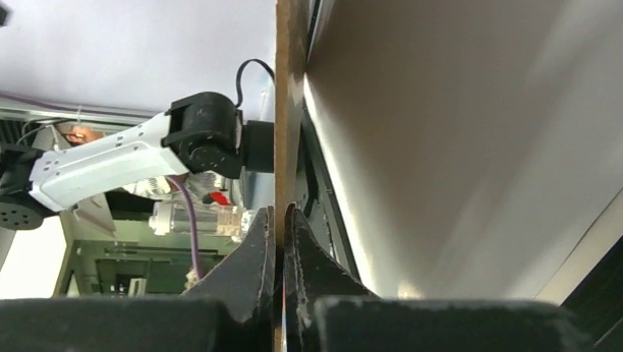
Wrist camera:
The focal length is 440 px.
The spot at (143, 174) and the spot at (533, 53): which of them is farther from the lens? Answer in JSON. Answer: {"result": "spot at (143, 174)"}
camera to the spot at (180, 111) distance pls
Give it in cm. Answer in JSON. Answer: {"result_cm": 49.3}
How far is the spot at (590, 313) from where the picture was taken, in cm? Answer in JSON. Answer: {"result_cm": 13.9}
